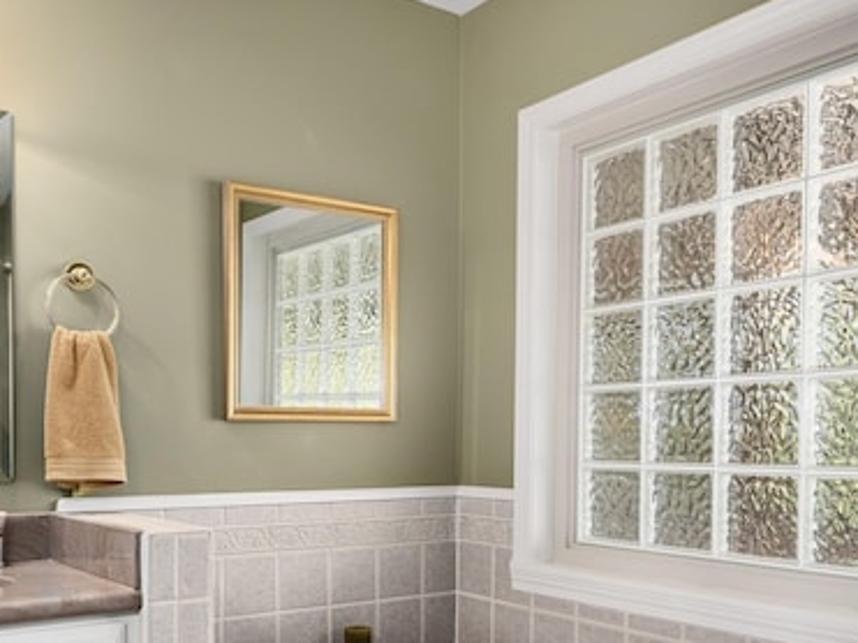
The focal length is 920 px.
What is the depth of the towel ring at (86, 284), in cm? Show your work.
Edge pixels: (44, 299), (118, 299)
True size: about 17.4 cm
Size in the image = 118 - 44 = 74 px
Distance = focal length * true size / size in the image = 920 * 17.4 / 74 = 216.3 cm
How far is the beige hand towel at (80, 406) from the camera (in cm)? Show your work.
Edge pixels: (86, 330), (86, 488)
True size: about 35.8 cm
Size in the image = 488 - 330 = 158 px
Distance = focal length * true size / size in the image = 920 * 35.8 / 158 = 208.5 cm
